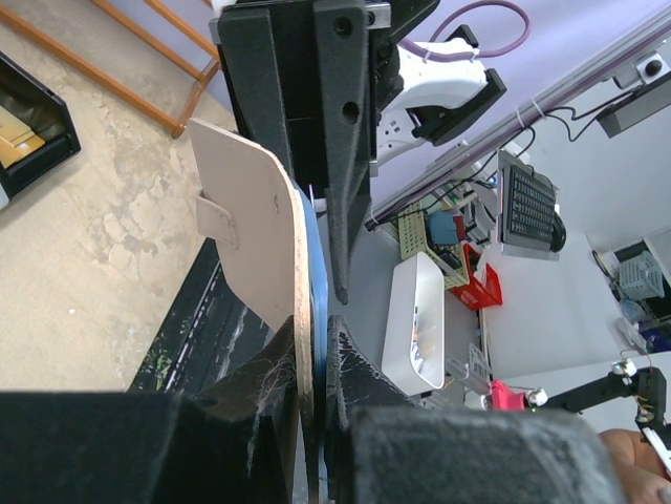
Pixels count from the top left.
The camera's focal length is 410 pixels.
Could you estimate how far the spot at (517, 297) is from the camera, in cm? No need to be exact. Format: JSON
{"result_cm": 333}

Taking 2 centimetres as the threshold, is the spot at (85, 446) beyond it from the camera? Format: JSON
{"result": true}

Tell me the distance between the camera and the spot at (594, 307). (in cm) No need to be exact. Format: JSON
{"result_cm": 282}

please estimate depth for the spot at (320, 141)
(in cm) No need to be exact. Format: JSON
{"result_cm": 19}

